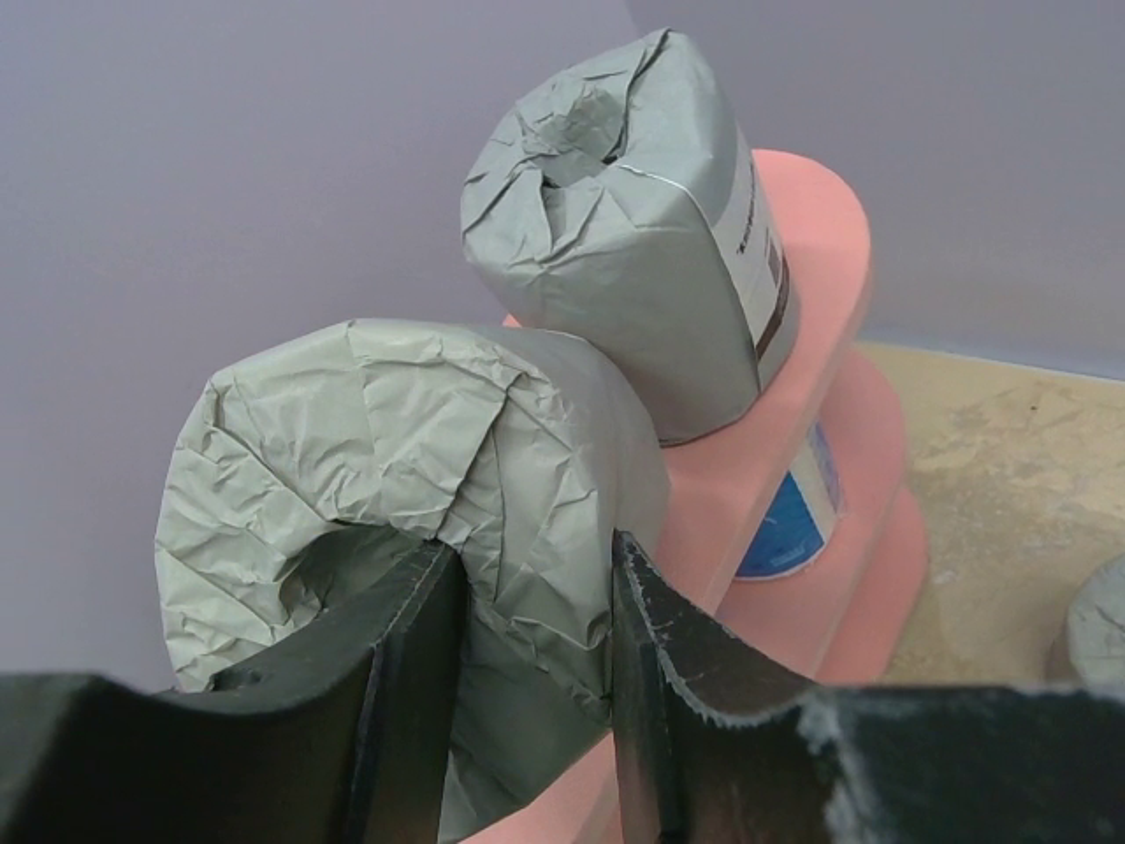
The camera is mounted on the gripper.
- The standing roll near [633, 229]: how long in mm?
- ~145 mm
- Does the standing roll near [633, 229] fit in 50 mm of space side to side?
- no
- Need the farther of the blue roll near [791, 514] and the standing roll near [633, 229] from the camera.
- the blue roll
